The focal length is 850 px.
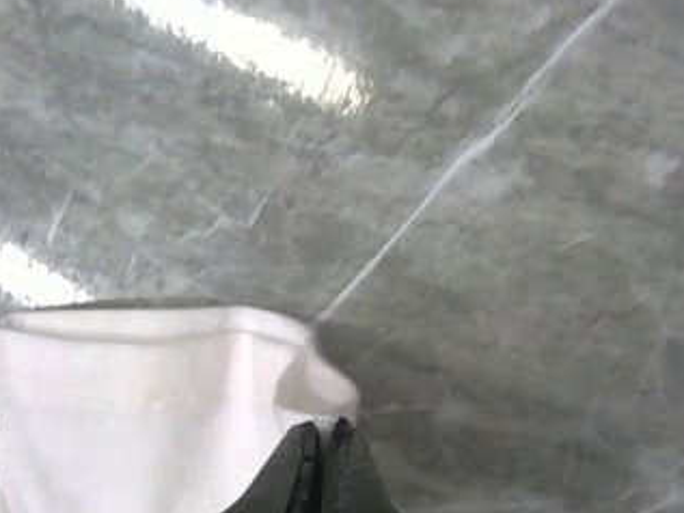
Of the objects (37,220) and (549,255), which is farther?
(37,220)

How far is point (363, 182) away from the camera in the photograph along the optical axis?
0.220m

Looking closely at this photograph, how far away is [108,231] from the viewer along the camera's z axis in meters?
0.236

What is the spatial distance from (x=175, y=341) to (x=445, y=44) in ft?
0.344

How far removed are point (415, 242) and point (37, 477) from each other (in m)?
0.126

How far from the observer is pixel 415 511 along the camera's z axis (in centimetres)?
22.7

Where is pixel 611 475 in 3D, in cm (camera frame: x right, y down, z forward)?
(7.0, 5.7, 21.4)

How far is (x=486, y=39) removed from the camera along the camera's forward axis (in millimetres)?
209

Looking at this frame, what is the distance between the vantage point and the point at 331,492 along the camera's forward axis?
109 millimetres

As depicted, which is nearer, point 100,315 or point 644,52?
point 644,52

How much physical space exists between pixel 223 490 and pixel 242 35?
0.402 feet

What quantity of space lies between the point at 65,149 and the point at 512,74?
0.395ft

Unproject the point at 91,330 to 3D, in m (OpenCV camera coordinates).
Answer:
(-0.070, 0.021, 0.238)

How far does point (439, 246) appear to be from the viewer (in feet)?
0.713

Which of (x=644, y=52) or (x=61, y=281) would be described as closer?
(x=644, y=52)

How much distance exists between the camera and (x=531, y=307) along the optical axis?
8.42 inches

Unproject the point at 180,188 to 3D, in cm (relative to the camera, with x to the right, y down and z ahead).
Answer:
(-4.3, -1.8, 23.0)

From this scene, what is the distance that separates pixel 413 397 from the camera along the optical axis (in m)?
0.223

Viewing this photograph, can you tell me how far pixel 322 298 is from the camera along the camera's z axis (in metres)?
0.225

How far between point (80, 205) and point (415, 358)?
101mm
